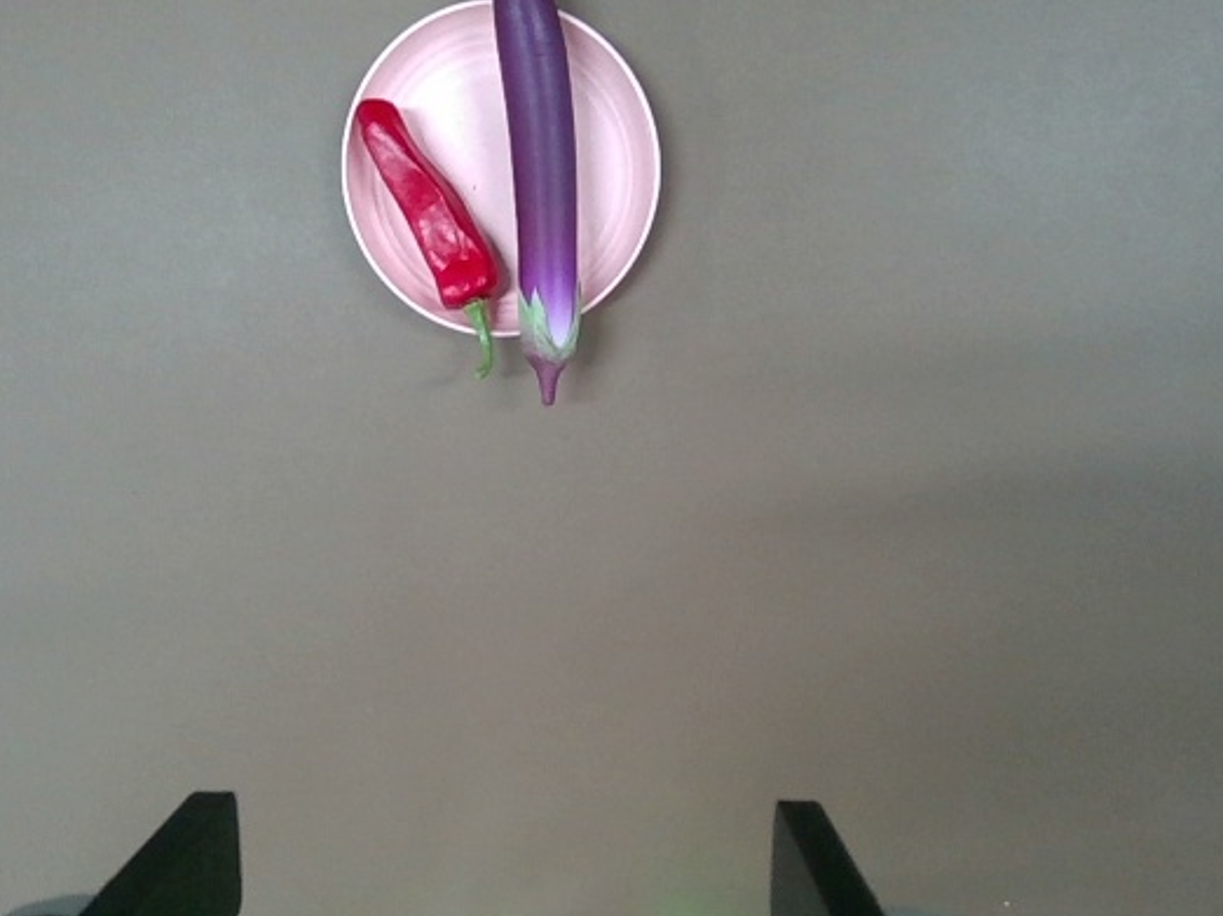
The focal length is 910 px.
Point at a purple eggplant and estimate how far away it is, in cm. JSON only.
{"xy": [528, 31], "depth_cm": 50.7}
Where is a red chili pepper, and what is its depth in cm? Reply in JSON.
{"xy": [451, 242], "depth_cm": 55.0}
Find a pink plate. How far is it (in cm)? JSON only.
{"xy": [441, 69], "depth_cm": 56.1}
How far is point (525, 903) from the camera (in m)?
0.724
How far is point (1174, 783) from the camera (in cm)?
66.6
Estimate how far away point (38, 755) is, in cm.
71.6
